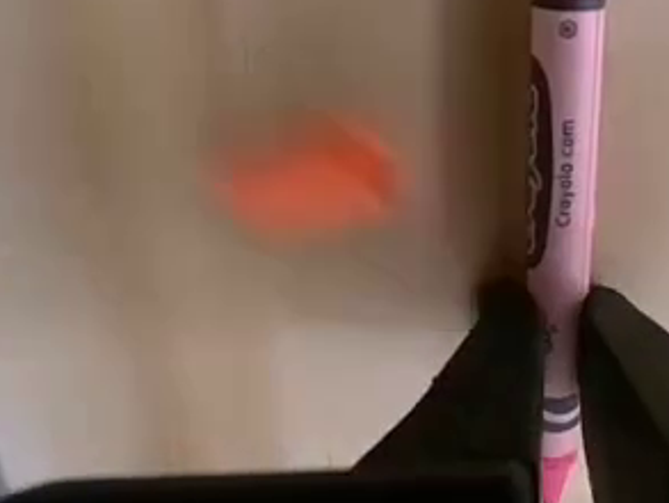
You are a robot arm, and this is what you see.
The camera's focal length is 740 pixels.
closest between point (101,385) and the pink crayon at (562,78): The pink crayon at (562,78)
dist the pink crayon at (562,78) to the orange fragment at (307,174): 37 mm
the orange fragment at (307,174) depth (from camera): 102 mm
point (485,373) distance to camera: 75 mm
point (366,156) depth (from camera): 99 mm
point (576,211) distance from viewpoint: 90 mm
